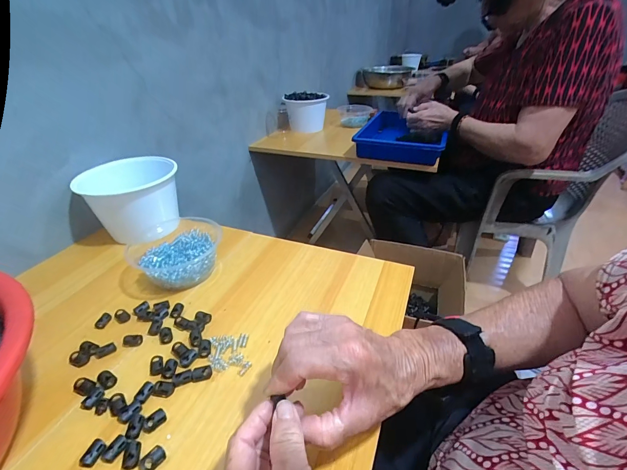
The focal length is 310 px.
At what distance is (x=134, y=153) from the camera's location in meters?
0.657

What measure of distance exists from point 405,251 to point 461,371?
0.700 meters

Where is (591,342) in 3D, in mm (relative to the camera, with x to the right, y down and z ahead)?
(198, 77, 222)

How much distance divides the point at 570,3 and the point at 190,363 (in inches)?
38.52

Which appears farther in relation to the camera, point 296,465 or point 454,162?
point 454,162

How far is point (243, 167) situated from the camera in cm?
102.6

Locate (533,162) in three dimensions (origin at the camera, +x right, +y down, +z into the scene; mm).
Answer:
(527, -175, 749)

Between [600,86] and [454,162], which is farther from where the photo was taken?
[454,162]

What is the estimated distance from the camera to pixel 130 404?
1.043ft

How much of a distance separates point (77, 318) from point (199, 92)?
0.600 metres

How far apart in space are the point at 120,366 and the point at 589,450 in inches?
16.69

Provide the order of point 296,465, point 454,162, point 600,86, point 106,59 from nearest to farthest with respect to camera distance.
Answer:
point 296,465 → point 106,59 → point 600,86 → point 454,162

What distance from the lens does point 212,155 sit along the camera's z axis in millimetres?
904

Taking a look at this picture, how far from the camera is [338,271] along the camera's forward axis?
1.623 ft

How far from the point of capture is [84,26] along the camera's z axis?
0.527 meters

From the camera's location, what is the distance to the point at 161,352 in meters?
0.372

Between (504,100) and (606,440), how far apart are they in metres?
0.824

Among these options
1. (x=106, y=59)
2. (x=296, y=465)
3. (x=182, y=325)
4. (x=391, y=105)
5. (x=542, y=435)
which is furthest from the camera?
(x=391, y=105)

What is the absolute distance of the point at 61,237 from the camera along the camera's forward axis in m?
0.555

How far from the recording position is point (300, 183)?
4.902 ft

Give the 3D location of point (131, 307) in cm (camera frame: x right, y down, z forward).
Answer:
(-25.2, 10.1, 43.3)

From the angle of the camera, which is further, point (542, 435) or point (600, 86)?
point (600, 86)

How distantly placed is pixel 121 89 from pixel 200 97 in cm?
22.2
